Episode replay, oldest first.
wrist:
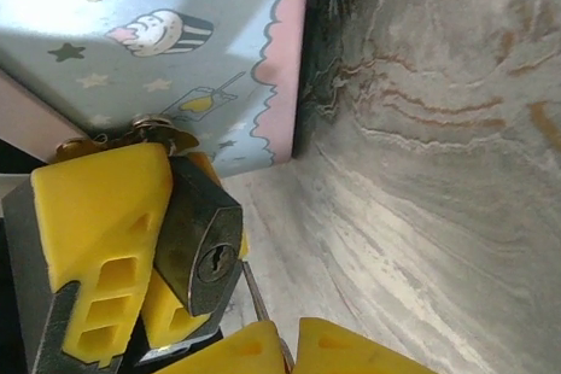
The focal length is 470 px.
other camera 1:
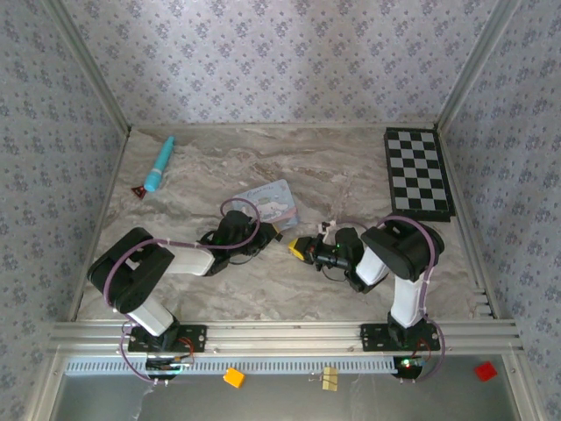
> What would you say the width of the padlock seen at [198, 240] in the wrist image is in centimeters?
2.1 cm.
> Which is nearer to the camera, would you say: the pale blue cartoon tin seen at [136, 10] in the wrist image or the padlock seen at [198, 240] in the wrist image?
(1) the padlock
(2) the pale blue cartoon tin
(2)
